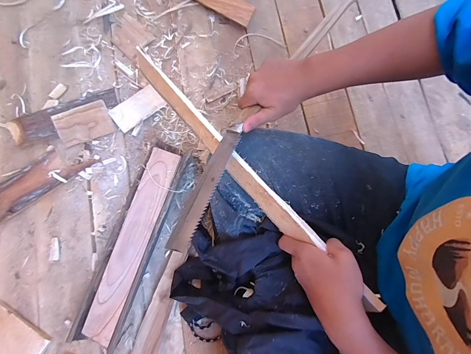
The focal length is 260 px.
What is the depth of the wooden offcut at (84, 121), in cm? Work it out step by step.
Endpoints: (57, 133), (110, 115)
Actual size ~ 12.8 cm
Size in pixels = sqrt((110 - 57)**2 + (133 - 115)**2) = 56 px
Depth = focal length * actual size / size in pixels = 260 * 12.8 / 56 = 59.4 cm
